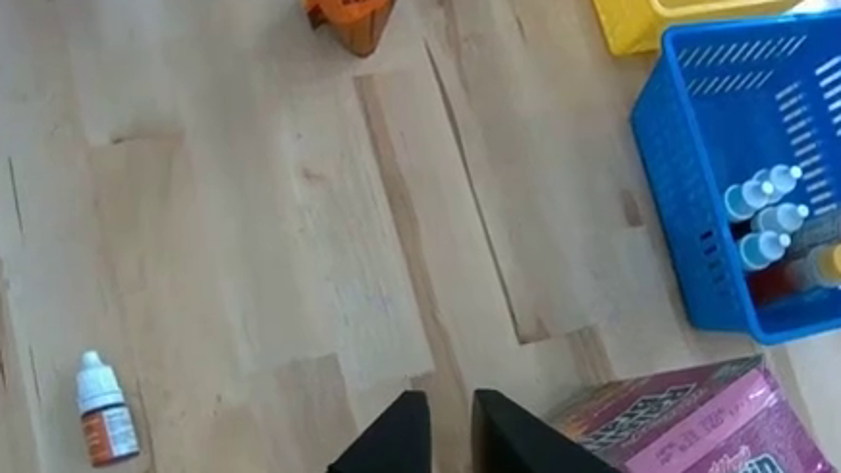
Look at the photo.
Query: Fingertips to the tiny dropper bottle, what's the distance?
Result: Close to 199 millimeters.
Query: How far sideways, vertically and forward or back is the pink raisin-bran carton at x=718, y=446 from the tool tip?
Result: Estimate: 81 millimeters right, 43 millimeters down and 62 millimeters forward.
